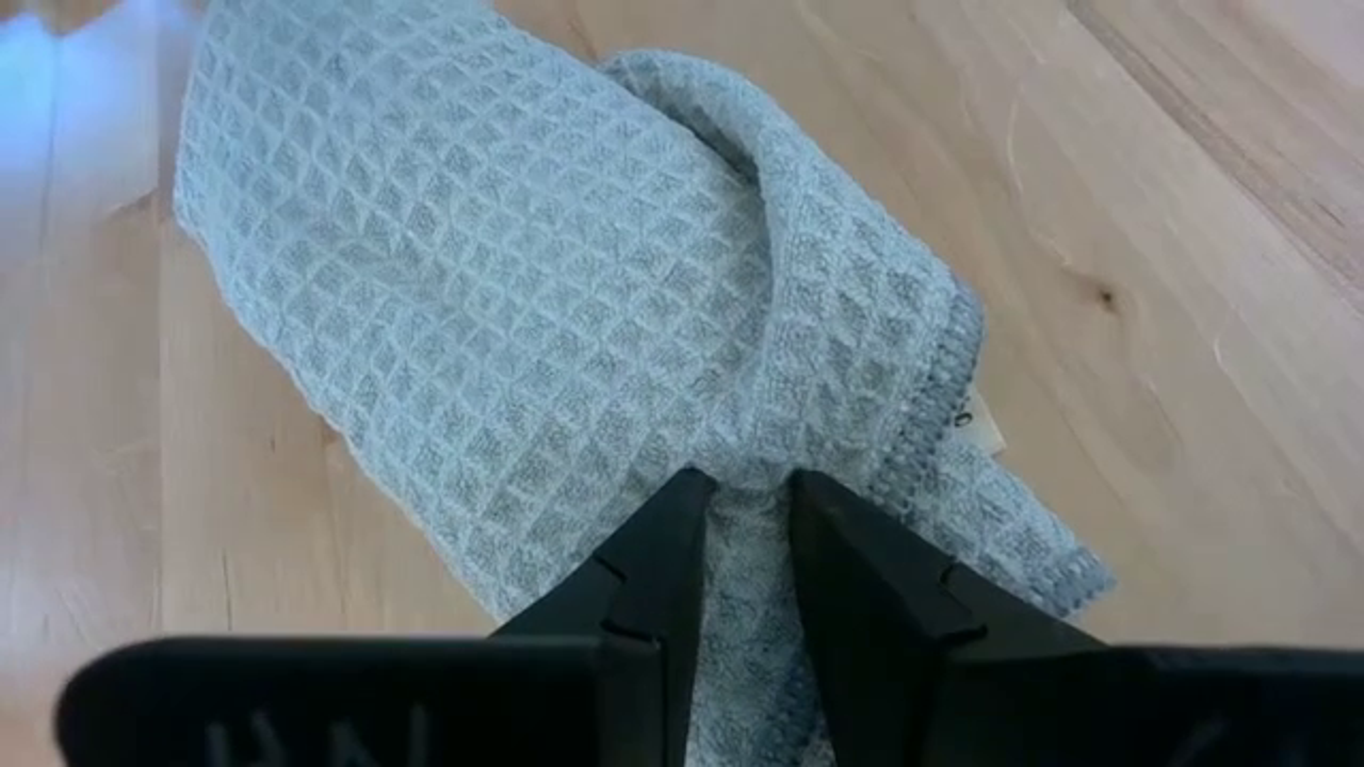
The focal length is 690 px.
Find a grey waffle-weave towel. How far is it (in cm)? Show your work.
Location: (570, 280)
Endpoints: (411, 511), (821, 155)
Span in pixels = √((821 - 411)² + (511 - 155)²) = 543 px
Physical span ≈ 9.7 cm
Depth = focal length × physical span / span in pixels = 690 × 9.7 / 543 = 12.3 cm
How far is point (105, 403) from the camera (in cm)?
19.2
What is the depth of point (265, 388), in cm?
17.6
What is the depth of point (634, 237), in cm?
12.6
